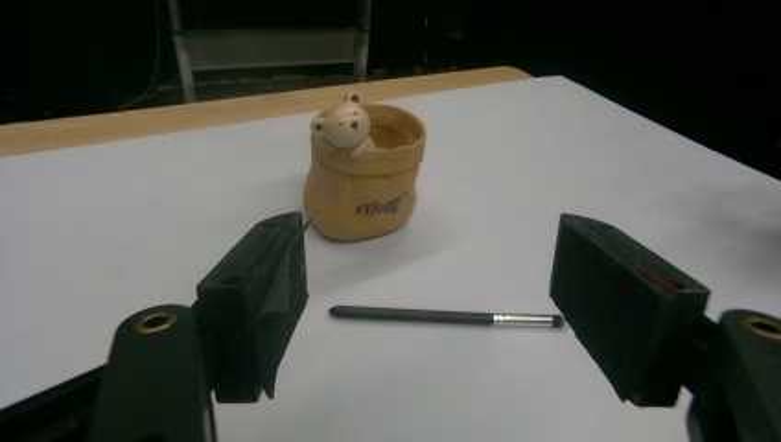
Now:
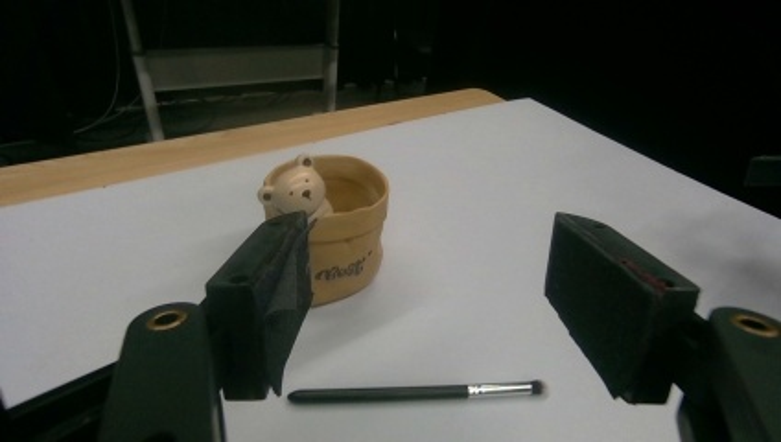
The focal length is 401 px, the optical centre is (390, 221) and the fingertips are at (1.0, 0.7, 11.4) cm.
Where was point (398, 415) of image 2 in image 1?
[428, 334]
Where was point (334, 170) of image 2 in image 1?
[375, 118]
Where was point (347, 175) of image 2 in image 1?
[386, 123]
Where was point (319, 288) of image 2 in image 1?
[359, 221]
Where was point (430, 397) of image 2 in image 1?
[458, 321]
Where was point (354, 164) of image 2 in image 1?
[394, 113]
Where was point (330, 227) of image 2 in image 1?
[372, 161]
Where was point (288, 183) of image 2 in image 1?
[338, 115]
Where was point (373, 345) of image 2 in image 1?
[406, 276]
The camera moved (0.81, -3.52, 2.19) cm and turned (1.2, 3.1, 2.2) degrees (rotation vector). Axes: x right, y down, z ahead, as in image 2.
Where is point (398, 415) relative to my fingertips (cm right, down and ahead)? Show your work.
Match in image 1: (428, 334)
Lens distortion: small
Corrected for the turn = (428, 334) rotated by (-1.2, -3.1, -2.2) degrees = (411, 342)
Shift in y = 342 - 415 = -73 px
Pixels from centre = 342 - 221 = 121 px
Depth = (focal length * move down - pixels from centre * move ahead) / shift = (401 * (-3.52) - 121 * 2.19) / (-73) = (-1411.52 - 264.99) / (-73) = -1676.51 / (-73) = 23.0 cm
Right of the camera = (x - centre x) * depth / focal length = (398 - 390) * 23.0 / 401 = 0.5 cm
Down from the camera = (y - centre y) * depth / focal length = (415 - 221) * 23.0 / 401 = 11.1 cm
From the fingertips = (right, down, depth) - fingertips = (0.5, 11.1, 23.0) - (1.0, 0.7, 11.4) = (-0.5, 10.4, 11.6) cm
Between the fingers? no
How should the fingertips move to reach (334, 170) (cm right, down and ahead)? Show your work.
Match in image 1: (375, 118)
Lens distortion: small
Corrected for the turn = (375, 118) rotated by (-1.2, -3.1, -2.2) degrees = (350, 128)
Shift in y = 128 - 170 = -42 px
Pixels from centre = 128 - 221 = -93 px
Depth = (focal length * move down - pixels from centre * move ahead) / shift = (401 * (-3.52) - (-93) * 2.19) / (-42) = (-1411.52 - (-203.67)) / (-42) = -1207.85 / (-42) = 28.8 cm
Right of the camera = (x - centre x) * depth / focal length = (334 - 390) * 28.8 / 401 = -4.0 cm
Down from the camera = (y - centre y) * depth / focal length = (170 - 221) * 28.8 / 401 = -3.7 cm
From the fingertips = (right, down, depth) - fingertips = (-4.0, -3.7, 28.8) - (1.0, 0.7, 11.4) = (-5.0, -4.4, 17.4) cm
Between the fingers? no
